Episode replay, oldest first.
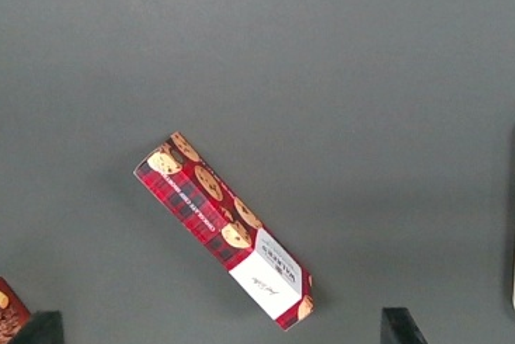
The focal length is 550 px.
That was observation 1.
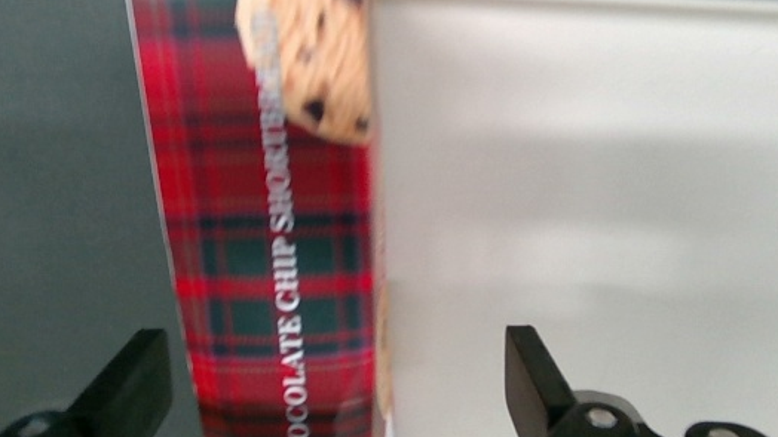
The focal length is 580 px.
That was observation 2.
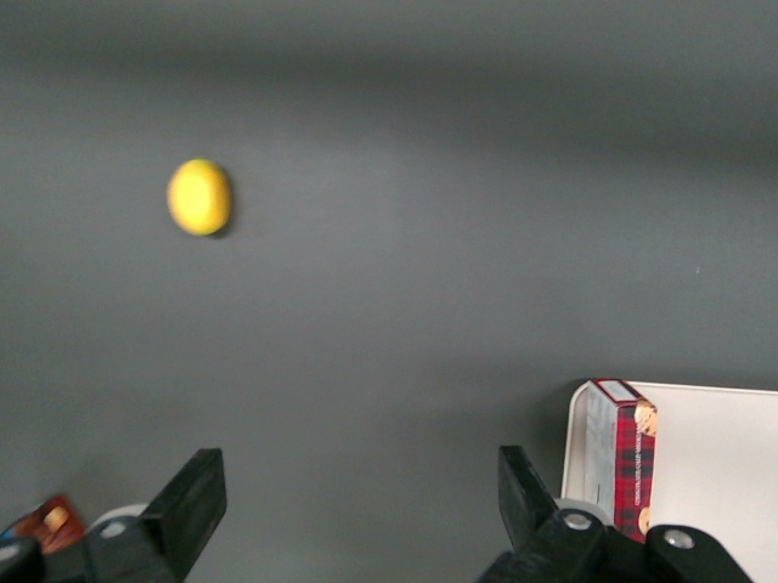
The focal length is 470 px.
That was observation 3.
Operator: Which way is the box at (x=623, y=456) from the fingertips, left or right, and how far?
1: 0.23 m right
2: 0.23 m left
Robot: 1
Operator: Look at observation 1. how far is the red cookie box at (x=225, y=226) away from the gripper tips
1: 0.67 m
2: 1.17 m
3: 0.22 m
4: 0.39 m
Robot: 4
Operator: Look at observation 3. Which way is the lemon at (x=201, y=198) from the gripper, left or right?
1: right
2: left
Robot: 2
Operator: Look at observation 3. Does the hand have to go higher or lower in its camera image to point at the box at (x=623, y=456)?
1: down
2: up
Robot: 1
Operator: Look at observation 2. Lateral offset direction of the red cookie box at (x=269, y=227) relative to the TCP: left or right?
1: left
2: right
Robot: 1
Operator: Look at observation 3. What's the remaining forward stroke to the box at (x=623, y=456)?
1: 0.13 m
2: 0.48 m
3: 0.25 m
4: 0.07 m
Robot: 3
